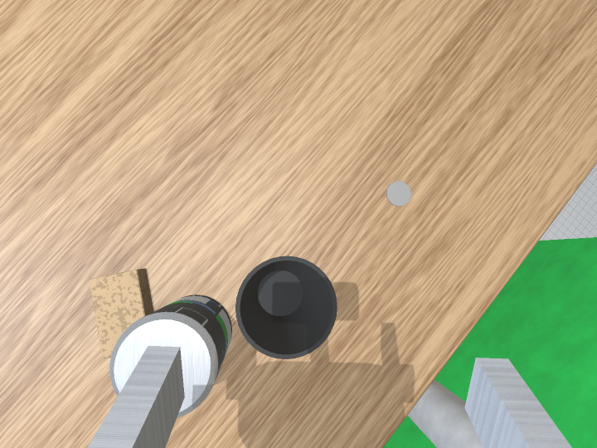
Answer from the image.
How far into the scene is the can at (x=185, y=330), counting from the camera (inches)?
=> The can at (x=185, y=330) sits about 9.7 inches away.
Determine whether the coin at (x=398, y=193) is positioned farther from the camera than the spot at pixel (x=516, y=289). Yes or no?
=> No.
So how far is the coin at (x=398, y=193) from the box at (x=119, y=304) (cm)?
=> approx 27.3 centimetres
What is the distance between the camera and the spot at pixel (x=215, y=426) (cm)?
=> It's 35.9 centimetres away.
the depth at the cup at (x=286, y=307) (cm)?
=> I'd estimate 37.0 centimetres.
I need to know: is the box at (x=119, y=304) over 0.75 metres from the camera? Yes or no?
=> No.
